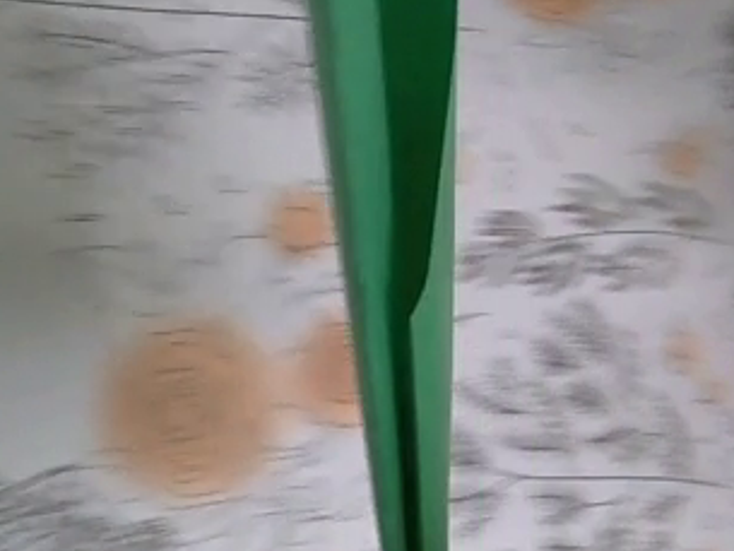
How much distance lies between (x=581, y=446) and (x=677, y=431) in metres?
0.040

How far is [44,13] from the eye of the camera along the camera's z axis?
0.691ft

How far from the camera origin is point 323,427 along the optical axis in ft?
0.751

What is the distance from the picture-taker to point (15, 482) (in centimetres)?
19.3

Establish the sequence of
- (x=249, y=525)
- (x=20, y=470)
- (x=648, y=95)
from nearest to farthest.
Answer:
(x=20, y=470) < (x=249, y=525) < (x=648, y=95)

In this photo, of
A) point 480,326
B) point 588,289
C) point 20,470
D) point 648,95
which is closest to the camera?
point 20,470

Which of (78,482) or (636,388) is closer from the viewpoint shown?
(78,482)

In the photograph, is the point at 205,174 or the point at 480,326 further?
the point at 480,326

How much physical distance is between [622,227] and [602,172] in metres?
0.018

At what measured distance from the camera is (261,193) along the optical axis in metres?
0.229

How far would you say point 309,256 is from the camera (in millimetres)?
233

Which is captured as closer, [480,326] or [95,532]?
[95,532]

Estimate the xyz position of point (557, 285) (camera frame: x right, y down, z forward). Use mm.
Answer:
(55, 3, 270)

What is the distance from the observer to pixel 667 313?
29.0 cm

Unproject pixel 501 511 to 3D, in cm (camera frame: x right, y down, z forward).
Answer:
(3.7, 6.5, 25.1)

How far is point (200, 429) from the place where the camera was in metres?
0.214

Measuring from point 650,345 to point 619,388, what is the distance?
0.019 metres

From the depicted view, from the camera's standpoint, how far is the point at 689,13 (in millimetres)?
312

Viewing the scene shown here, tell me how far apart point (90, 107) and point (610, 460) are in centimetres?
17.2

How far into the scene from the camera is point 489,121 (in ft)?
0.872

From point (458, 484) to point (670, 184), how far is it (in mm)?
123

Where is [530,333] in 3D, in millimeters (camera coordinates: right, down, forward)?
(46, 17, 263)
